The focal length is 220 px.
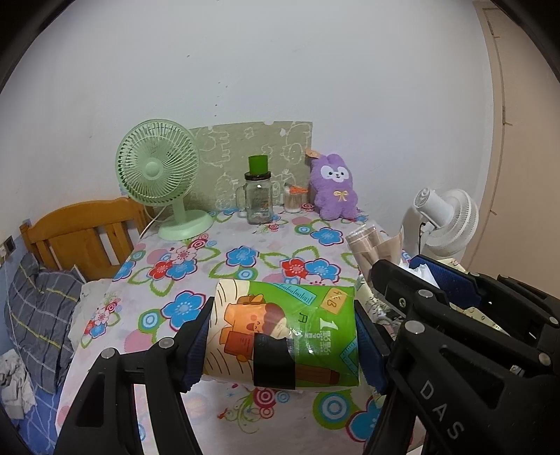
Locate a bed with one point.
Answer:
(52, 280)

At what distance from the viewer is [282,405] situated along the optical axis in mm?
203

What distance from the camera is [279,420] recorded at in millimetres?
185

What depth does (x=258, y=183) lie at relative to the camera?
545 millimetres

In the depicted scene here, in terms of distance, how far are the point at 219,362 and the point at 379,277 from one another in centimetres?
9.4

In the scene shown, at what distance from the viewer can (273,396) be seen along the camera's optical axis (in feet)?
0.700

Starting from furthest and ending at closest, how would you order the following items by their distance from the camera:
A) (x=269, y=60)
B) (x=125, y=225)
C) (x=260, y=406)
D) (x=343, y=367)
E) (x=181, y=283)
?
(x=125, y=225) → (x=269, y=60) → (x=181, y=283) → (x=260, y=406) → (x=343, y=367)

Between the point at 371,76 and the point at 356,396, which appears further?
the point at 371,76

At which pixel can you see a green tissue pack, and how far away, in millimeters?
(280, 332), 89 millimeters

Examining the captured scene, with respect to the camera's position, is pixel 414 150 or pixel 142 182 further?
pixel 414 150

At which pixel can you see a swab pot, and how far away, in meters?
[293, 199], 0.643 meters

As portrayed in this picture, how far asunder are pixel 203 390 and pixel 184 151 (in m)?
0.448

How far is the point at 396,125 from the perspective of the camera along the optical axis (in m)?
0.628

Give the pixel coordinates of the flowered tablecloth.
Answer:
(196, 273)

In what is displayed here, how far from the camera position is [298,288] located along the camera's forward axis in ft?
0.336

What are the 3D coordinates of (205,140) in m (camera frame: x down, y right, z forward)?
(-0.322, -0.236, 0.582)

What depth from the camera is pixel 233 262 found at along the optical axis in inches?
17.72

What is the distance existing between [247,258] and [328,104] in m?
0.539

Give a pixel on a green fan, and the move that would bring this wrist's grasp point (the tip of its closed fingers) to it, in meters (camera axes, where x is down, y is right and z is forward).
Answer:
[157, 175], offset (-0.188, -0.275, 0.270)

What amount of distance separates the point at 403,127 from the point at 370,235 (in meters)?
0.781

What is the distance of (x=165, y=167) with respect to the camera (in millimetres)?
400

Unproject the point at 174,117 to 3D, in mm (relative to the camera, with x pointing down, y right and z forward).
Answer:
(-392, -334, 520)
